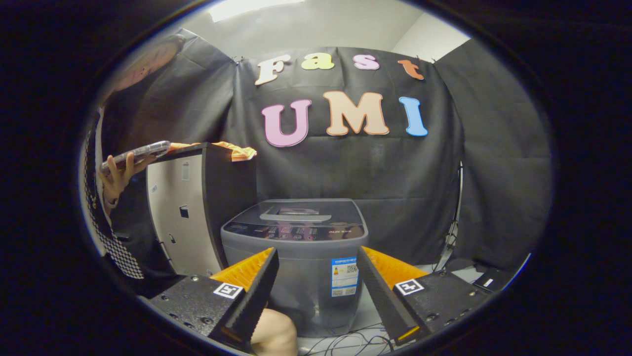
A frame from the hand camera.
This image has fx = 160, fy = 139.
What is the distance between the camera and the spot at 404,164? Measure in cm. Format: JSON

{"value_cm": 86}

From where the camera sits, does the spot at 296,206 lie nearer than the spot at 294,120? Format: JSON

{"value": true}

From where this photo was taken, how far away is the spot at 204,189? Measure in cm. Format: JSON

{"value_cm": 36}

Guess how far the spot at 293,269 is from the lens. Measure in cm. Format: JSON

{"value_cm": 38}

